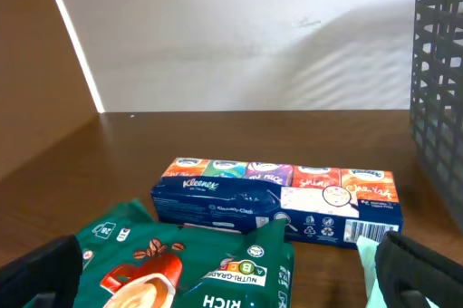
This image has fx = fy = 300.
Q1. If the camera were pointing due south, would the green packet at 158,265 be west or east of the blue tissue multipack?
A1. east

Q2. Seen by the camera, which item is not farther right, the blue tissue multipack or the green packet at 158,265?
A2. the green packet

